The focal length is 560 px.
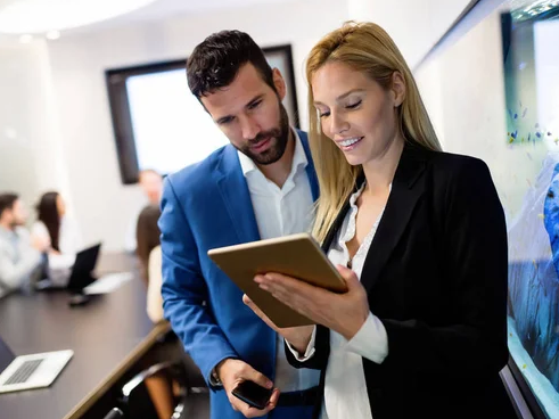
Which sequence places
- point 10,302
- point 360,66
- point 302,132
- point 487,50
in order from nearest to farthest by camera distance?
point 360,66 → point 487,50 → point 302,132 → point 10,302

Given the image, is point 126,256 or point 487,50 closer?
point 487,50

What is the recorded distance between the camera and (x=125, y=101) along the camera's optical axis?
20.0 ft

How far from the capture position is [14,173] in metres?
7.08

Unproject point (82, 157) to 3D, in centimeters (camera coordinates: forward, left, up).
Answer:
(618, 218, 57)

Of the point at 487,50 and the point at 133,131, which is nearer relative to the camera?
the point at 487,50

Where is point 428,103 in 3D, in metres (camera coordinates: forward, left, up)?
(2.32, -0.61, 0.43)

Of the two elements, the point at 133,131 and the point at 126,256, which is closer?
the point at 126,256

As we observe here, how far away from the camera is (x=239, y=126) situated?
143cm

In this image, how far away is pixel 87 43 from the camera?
6.05 m

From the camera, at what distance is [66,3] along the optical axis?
8.19ft

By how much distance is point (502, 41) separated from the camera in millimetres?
1194

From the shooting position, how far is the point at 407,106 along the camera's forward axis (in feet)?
3.57

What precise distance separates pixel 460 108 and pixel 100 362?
6.02ft

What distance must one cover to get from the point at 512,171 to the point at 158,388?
1646 mm

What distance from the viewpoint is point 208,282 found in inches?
57.7

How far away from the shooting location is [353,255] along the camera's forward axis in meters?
1.12

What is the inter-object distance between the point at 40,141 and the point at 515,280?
687 cm

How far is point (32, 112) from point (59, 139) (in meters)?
0.48

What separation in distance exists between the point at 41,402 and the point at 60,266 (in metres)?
2.01

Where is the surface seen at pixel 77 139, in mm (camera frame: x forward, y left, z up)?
(6147, 2218, 770)

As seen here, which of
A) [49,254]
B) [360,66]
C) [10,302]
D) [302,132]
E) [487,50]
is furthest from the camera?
[49,254]

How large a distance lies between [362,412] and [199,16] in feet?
18.2
